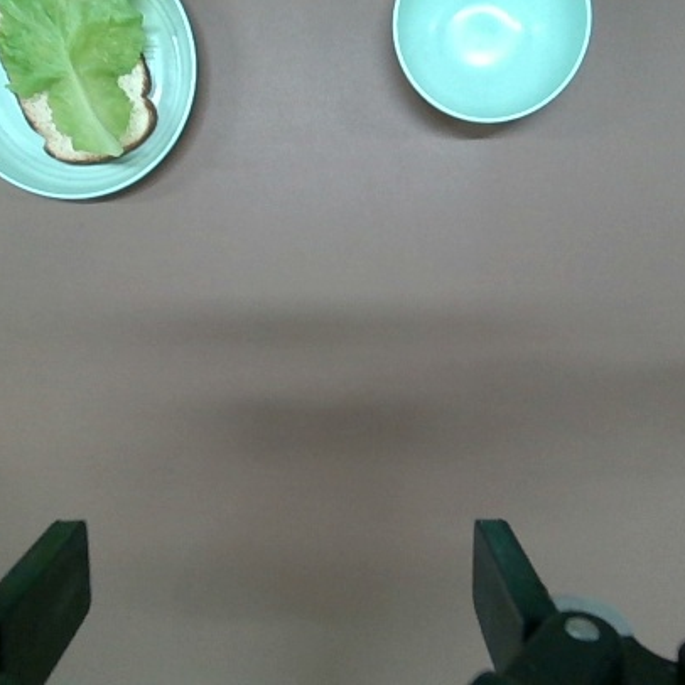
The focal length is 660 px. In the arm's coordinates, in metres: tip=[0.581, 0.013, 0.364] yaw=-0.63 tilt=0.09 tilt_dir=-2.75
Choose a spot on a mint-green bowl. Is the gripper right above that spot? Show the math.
Mint-green bowl: at (493, 5)
Spot straight below the gripper: (334, 286)
Error right in the image ≈ 0.123 m
Error up in the image ≈ 0.212 m
Image right, in the arm's axes = (cos(yaw), sin(yaw)) = (cos(-0.63), sin(-0.63)) = (0.808, -0.589)
Image up, in the arm's axes = (-sin(yaw), cos(yaw)) = (0.589, 0.808)
Move = error right × image right + error up × image up = 0.123 × (0.808, -0.589) + 0.212 × (0.589, 0.808) = (0.224, 0.099) m
New position = tip + move = (0.581, 0.013) + (0.224, 0.099) = (0.805, 0.112) m
Distance to move = √(0.224² + 0.099²) = 0.245 m
Lined up (within 0.02 m)? 0.245 ≥ 0.02, so no
